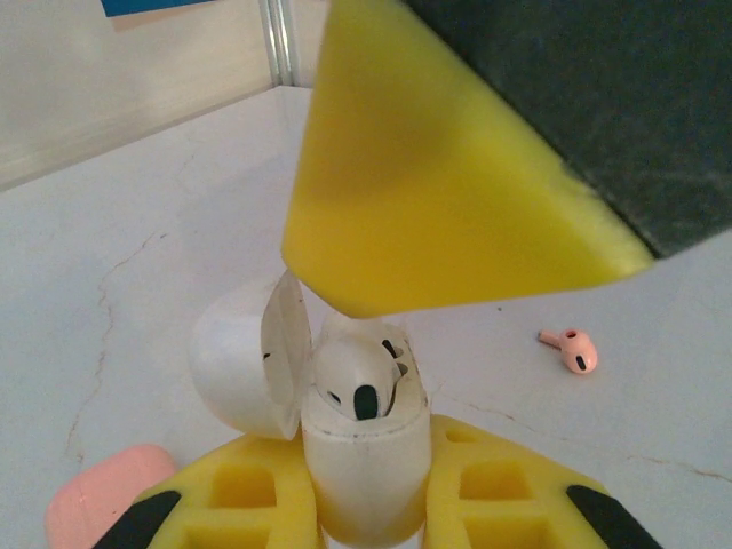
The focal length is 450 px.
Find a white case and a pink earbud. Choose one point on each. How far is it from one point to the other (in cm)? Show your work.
White case: at (366, 459), depth ≈ 6.0 cm
Pink earbud: at (571, 349), depth ≈ 21.3 cm
Difference across the image ≈ 9.8 cm
Depth difference = 21.3 − 6.0 = 15.3 cm
Total distance = √(difference across the image² + depth difference²) = √(9.8² + 15.3²) = 18.2 cm
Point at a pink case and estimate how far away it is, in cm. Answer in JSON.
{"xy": [104, 504], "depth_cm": 15.6}
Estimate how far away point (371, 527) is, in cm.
6.5
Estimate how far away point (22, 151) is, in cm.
47.1
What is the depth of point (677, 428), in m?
0.190
